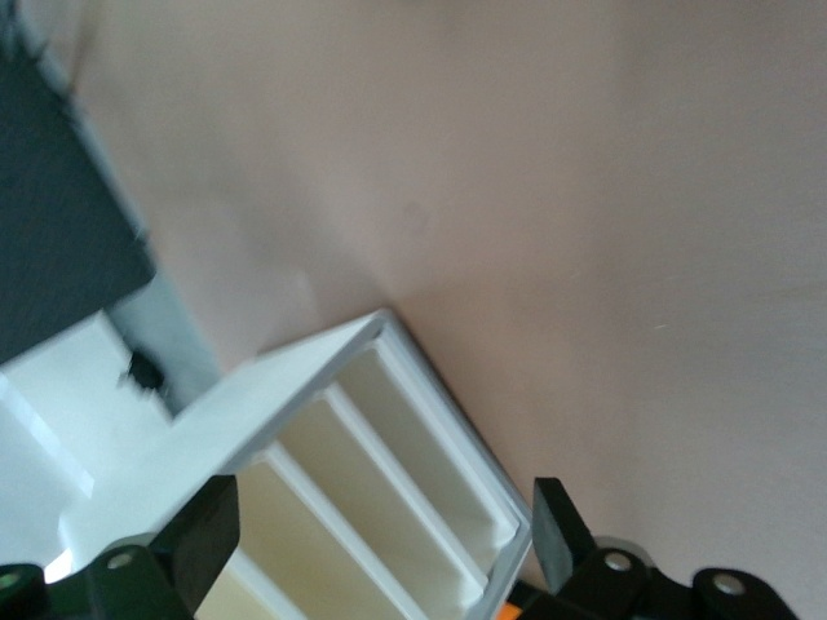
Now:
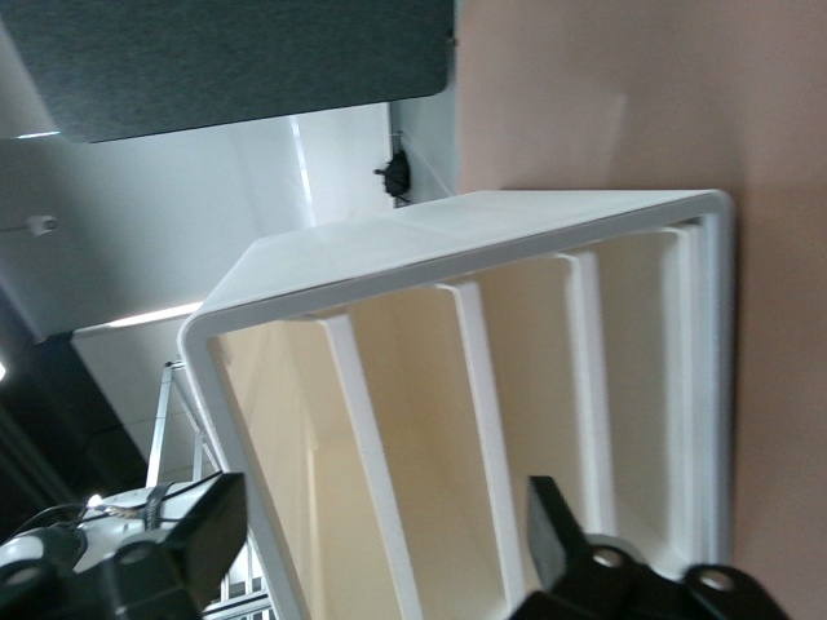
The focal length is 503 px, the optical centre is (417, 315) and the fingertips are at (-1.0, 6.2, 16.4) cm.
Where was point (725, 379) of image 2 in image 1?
[452, 407]
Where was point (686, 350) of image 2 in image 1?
[423, 403]
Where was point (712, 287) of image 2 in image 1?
[412, 360]
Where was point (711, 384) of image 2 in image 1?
[447, 414]
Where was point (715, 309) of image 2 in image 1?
[421, 371]
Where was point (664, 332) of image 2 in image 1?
[407, 399]
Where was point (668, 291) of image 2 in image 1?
[392, 377]
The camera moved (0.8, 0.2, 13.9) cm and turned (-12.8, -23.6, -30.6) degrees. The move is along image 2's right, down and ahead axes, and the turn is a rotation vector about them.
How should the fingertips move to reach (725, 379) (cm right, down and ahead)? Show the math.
Same point in image 1: (452, 407)
Lens distortion: small
Corrected for the turn = (452, 407) rotated by (12.8, 23.6, 30.6) degrees = (638, 364)
Disparity in x = 638 − 725 = -87 px
Pixels from centre = 638 − 417 = 221 px
Depth = (focal length × move right − pixels from centre × move ahead) ÷ disparity = (503 × 0.8 − 221 × 13.9) ÷ (-87) = (402.4 − 3071.9) ÷ (-87) = -2669.5 ÷ (-87) = 30.7 cm
Right of the camera ≈ 19.0 cm
Down from the camera ≈ 3.9 cm
Offset = (right, down, depth) − fingertips = (19.0, 3.9, 30.7) − (-1.0, 6.2, 16.4) = (20.0, -2.3, 14.3) cm
Is that point where the fingertips would close? no
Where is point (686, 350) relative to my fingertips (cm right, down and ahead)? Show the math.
Same point in image 1: (423, 403)
Lens distortion: small
Corrected for the turn = (423, 403) rotated by (12.8, 23.6, 30.6) degrees = (612, 344)
Disparity in x = 612 − 686 = -74 px
Pixels from centre = 612 − 417 = 195 px
Depth = (focal length × move right − pixels from centre × move ahead) ÷ disparity = (503 × 0.8 − 195 × 13.9) ÷ (-74) = (402.4 − 2710.5) ÷ (-74) = -2308.1 ÷ (-74) = 31.2 cm
Right of the camera ≈ 16.9 cm
Down from the camera ≈ 2.2 cm
Offset = (right, down, depth) − fingertips = (16.9, 2.2, 31.2) − (-1.0, 6.2, 16.4) = (17.9, -4.0, 14.8) cm
Is that point where the fingertips would close? no
